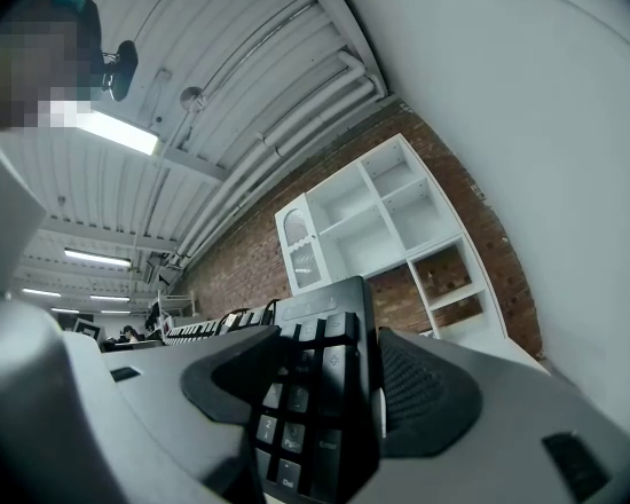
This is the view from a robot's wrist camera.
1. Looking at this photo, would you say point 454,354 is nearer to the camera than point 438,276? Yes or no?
Yes
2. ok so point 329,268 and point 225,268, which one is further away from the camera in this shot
Point 225,268
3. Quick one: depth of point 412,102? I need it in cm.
95.3 centimeters
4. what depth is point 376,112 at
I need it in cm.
123.3 centimeters
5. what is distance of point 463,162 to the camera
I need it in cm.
80.7 centimeters
